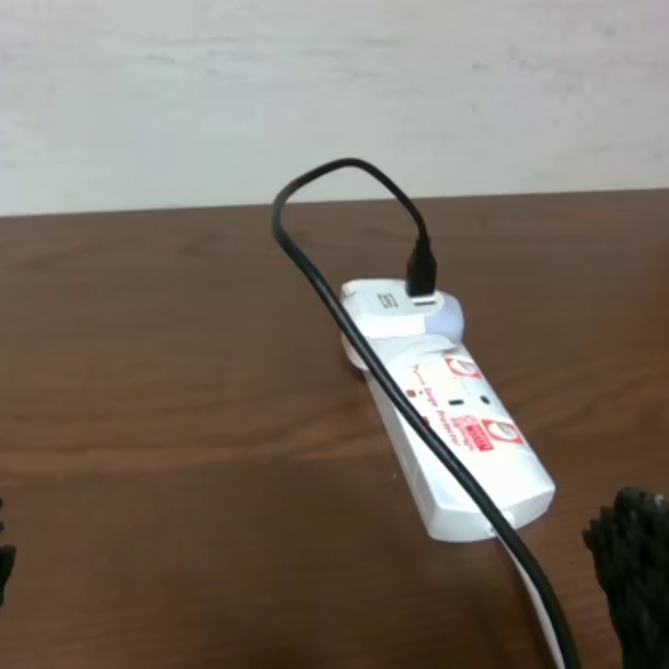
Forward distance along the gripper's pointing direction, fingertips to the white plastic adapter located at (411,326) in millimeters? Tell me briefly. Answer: I'd say 245 mm.
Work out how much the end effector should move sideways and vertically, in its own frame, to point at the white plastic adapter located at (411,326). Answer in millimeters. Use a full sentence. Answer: It's 69 mm to the right and 69 mm down in the gripper's frame.
